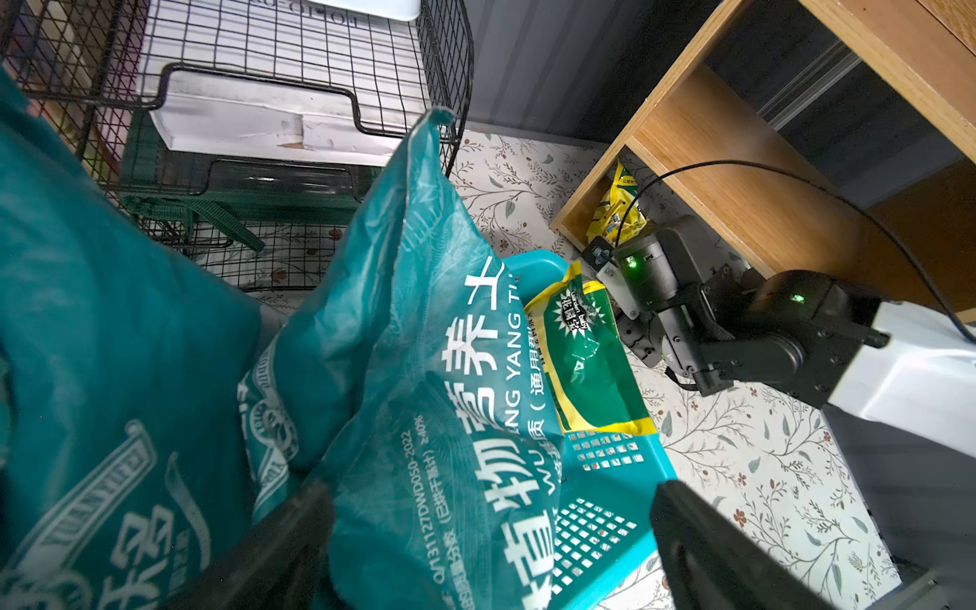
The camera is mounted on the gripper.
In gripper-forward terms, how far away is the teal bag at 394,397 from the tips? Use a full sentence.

Looking down the gripper's axis, the fingertips are behind the teal bag at 394,397 by 57 millimetres.

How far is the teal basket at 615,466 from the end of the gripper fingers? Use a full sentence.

From the fingertips, the distance to the teal basket comes to 295 millimetres.

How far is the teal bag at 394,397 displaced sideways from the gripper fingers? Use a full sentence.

Measured sideways from the fingers, the position of the teal bag at 394,397 is 42 millimetres left.

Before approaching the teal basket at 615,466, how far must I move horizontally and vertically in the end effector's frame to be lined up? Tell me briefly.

Move 128 millimetres right and 201 millimetres down.

